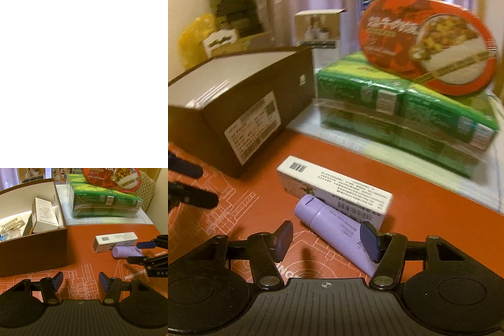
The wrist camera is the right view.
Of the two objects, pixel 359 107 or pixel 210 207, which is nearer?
pixel 210 207

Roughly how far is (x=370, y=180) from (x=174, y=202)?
0.716 feet

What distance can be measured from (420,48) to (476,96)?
9.5cm

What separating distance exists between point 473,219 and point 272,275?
24.4cm

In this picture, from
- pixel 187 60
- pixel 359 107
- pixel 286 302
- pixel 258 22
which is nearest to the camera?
pixel 286 302

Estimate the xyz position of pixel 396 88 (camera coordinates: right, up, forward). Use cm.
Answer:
(7.7, 10.1, 22.2)

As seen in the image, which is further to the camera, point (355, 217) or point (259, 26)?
point (259, 26)

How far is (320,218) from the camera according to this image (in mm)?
180

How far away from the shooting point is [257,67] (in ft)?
1.285

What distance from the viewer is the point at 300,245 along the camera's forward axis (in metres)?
0.186

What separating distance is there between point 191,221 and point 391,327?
10.40 inches

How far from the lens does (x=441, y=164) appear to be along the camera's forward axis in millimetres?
250

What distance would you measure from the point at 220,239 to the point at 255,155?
219mm

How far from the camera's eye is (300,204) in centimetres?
18.9

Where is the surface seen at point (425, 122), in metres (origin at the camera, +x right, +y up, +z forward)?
(0.113, 0.059, 0.222)

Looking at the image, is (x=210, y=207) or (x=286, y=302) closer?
(x=286, y=302)

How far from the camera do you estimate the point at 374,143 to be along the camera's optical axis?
0.943 ft

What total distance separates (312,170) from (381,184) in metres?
0.092

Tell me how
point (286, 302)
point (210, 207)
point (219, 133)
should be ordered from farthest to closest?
point (219, 133)
point (210, 207)
point (286, 302)

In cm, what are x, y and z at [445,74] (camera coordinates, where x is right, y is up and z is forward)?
(14.0, 12.0, 19.7)

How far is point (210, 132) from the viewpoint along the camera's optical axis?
0.621 feet

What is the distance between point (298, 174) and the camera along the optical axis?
0.203 meters

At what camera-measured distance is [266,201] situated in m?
0.224
